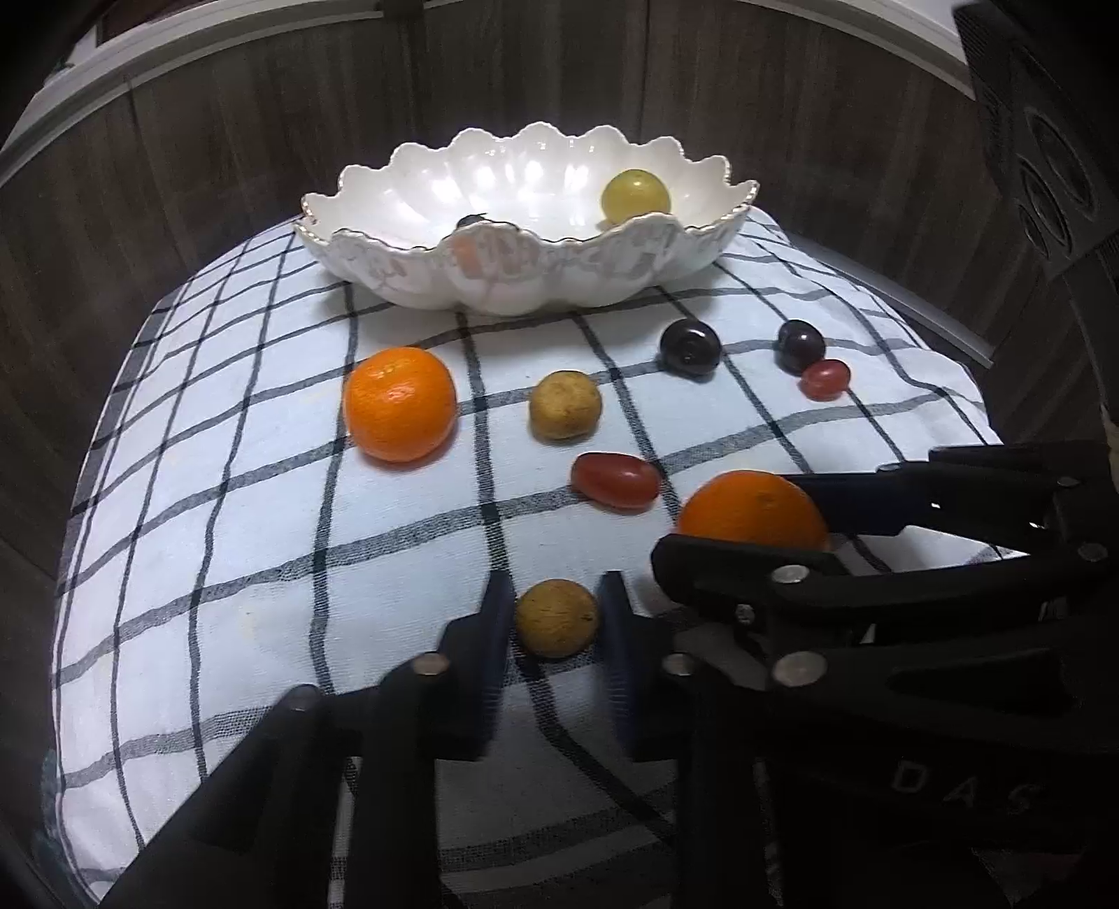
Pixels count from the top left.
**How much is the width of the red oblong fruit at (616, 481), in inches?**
0.7 inches.

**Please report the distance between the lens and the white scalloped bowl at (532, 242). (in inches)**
5.5 inches.

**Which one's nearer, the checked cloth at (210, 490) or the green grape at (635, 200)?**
The checked cloth.

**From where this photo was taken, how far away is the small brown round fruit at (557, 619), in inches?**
4.1 inches.

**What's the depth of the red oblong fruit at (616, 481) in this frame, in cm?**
13.8 centimeters.

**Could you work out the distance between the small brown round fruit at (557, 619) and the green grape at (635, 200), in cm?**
25.7 centimeters.

